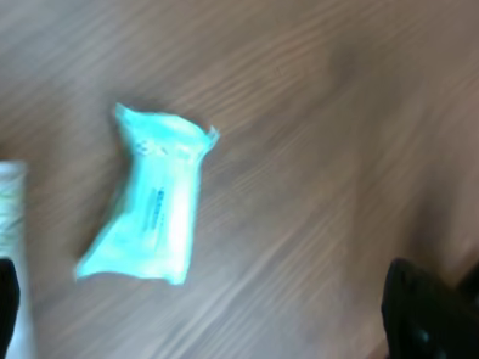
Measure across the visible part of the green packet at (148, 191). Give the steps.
Real size ≈ 12.5 cm
Edge pixels: (130, 275), (166, 114)
Size in pixels = √((166 - 130)² + (275 - 114)²) = 165 px
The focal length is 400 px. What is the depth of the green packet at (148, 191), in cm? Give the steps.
Distance = focal length × real size / size in pixels = 400 × 12.5 / 165 = 30.3 cm
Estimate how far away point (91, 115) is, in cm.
29.5
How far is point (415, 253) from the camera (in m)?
0.438
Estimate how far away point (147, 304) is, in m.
0.326
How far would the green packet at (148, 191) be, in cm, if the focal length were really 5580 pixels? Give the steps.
Distance = focal length × real size / size in pixels = 5580 × 12.5 / 165 = 422.7 cm
